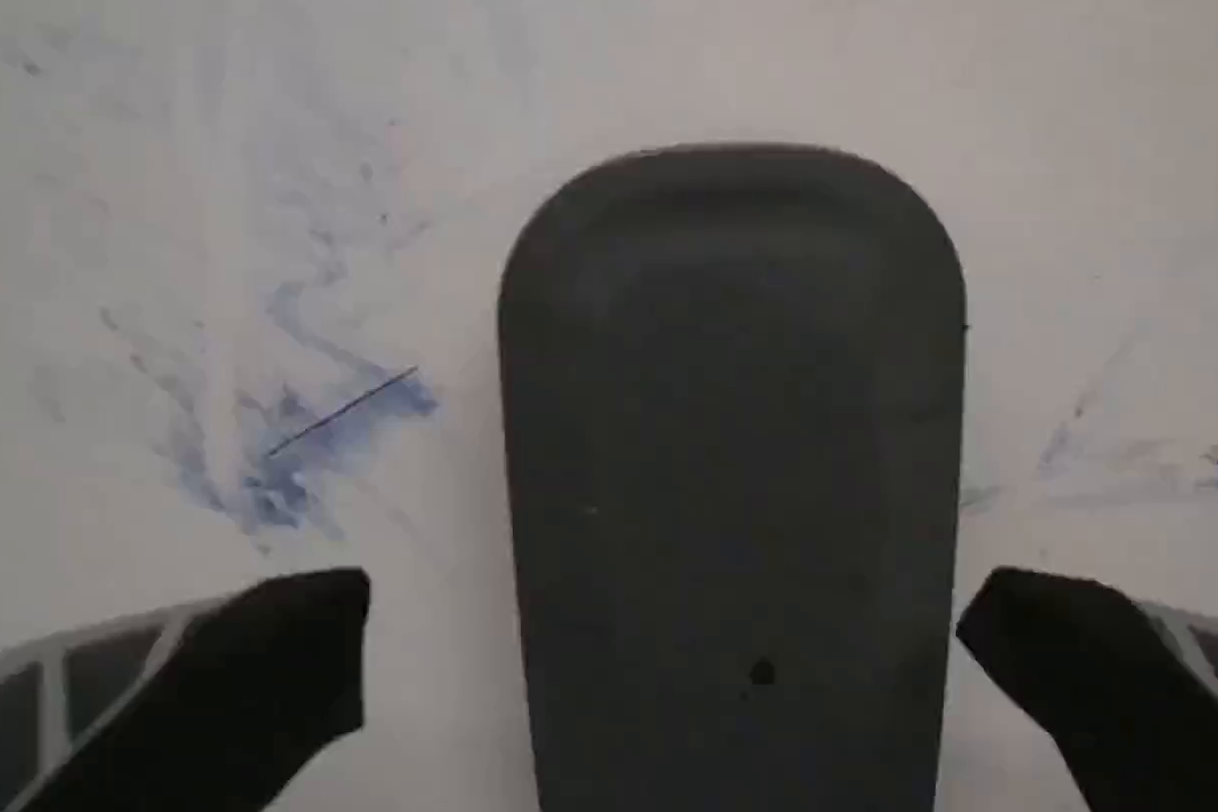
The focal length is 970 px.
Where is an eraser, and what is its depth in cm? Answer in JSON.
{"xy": [732, 558], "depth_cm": 12.5}
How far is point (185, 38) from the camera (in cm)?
12.9
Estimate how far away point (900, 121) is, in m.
0.134
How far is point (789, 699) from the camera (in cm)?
13.1
